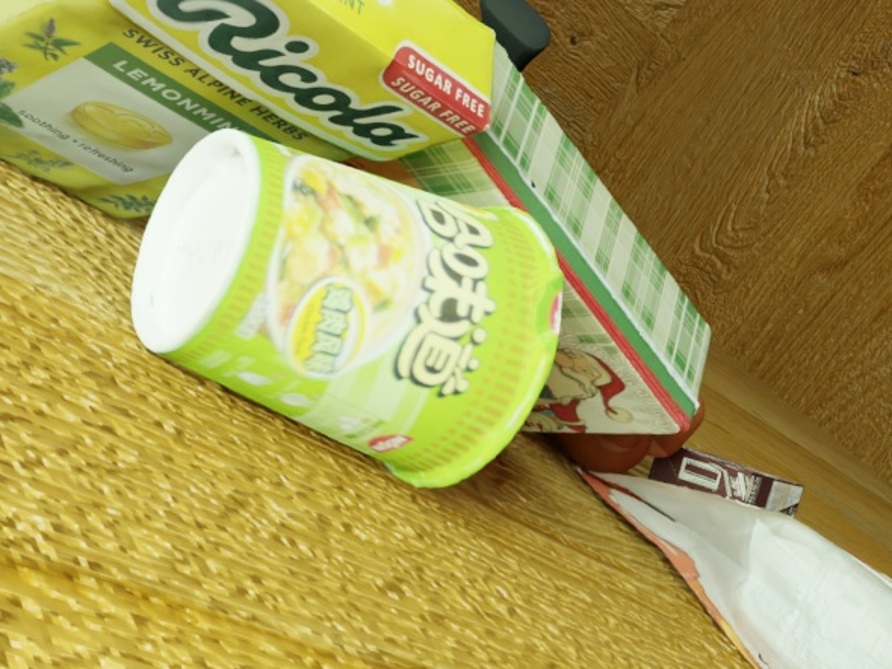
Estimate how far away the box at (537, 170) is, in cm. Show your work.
Endpoints: (448, 142), (658, 434)
Real span ≈ 14.3 cm
Span in pixels = √((658 - 448)² + (434 - 142)²) = 360 px
Focal length ≈ 1390 px
Distance = focal length · real span / span in pixels = 1390 · 14.3 / 360 = 55.2 cm
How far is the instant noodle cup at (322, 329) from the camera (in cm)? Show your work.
Endpoints: (159, 196), (542, 387)
Real span ≈ 13.5 cm
Span in pixels = √((542 - 159)² + (387 - 196)²) = 428 px
Distance = focal length · real span / span in pixels = 1390 · 13.5 / 428 = 43.8 cm
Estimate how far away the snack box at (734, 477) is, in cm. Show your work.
Endpoints: (653, 459), (800, 499)
Real span ≈ 8.6 cm
Span in pixels = √((800 - 653)² + (499 - 459)²) = 152 px
Distance = focal length · real span / span in pixels = 1390 · 8.6 / 152 = 78.6 cm
